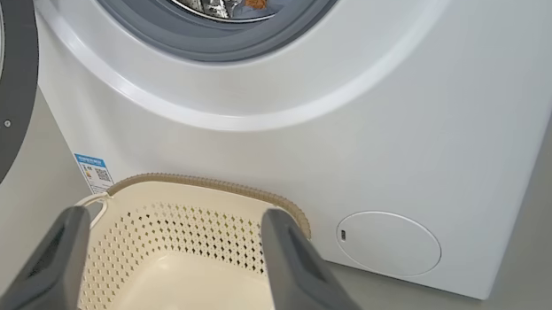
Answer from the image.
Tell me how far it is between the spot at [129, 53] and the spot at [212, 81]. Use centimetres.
10.8
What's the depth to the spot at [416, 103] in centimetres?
40.2
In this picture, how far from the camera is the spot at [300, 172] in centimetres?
49.2
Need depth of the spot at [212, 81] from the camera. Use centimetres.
48.0
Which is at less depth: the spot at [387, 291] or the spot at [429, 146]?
spot at [429, 146]
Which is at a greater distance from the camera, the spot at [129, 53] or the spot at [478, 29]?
spot at [129, 53]
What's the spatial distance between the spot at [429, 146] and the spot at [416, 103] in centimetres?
4.5
